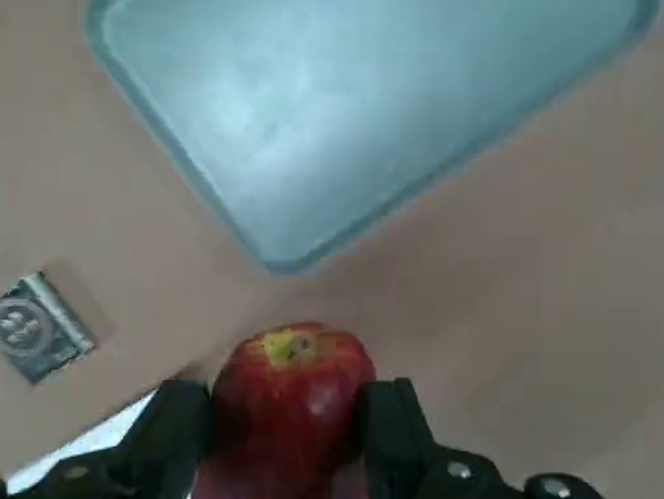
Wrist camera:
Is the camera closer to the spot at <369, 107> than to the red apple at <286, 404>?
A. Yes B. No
B. No
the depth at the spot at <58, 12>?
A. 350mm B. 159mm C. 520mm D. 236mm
A. 350mm
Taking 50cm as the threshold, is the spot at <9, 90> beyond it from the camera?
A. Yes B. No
B. No
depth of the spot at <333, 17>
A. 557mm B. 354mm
B. 354mm
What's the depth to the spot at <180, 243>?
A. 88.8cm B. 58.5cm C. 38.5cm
C. 38.5cm
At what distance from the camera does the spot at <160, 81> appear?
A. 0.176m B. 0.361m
B. 0.361m
